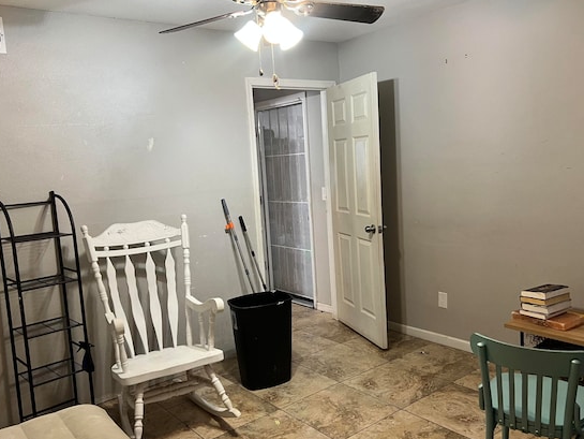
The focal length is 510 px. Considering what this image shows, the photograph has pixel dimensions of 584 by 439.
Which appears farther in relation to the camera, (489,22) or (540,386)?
(489,22)

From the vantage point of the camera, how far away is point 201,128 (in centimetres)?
351

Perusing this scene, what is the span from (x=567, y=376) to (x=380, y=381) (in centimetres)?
160

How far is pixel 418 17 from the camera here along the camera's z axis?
3.63 metres

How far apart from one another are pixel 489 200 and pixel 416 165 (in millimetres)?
625

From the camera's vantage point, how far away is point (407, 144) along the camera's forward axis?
3.86 m

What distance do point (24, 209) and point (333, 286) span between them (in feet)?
8.62

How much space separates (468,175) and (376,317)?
121 centimetres

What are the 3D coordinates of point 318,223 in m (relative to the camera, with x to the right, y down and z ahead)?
(0.24, 0.04, 4.69)

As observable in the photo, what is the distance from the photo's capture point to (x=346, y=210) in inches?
163

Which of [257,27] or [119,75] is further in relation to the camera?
[119,75]

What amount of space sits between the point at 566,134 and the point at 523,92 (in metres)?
0.37

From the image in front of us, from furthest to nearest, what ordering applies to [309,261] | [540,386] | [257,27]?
[309,261], [257,27], [540,386]

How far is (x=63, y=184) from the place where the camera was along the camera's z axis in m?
2.97

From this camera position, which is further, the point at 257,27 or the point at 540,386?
the point at 257,27

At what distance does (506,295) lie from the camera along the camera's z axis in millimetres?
3412

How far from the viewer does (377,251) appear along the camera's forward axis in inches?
148

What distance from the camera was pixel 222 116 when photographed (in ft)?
11.8

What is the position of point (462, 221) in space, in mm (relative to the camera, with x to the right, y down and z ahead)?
(1174, 14, 3582)

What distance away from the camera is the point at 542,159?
3.09 meters

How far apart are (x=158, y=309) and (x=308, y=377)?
3.57 feet

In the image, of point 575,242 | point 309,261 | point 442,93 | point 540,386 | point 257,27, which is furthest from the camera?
point 309,261

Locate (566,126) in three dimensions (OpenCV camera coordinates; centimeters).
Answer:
(156, -53, 296)
